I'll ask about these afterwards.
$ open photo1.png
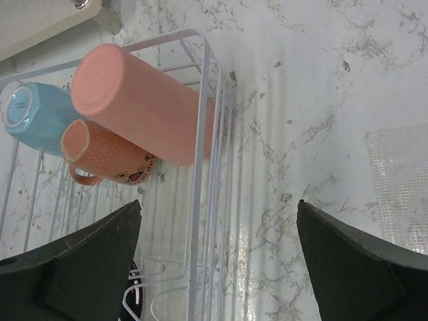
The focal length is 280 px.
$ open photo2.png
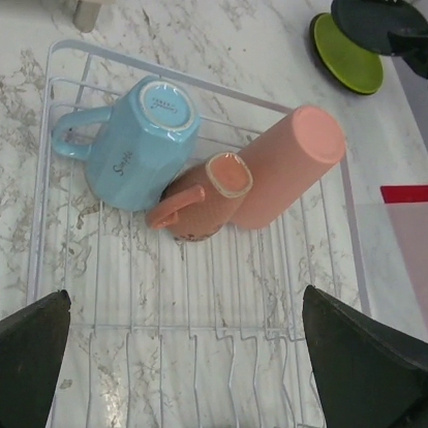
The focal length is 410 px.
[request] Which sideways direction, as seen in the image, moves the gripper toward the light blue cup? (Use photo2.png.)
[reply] left
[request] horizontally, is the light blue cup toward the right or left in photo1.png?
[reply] left
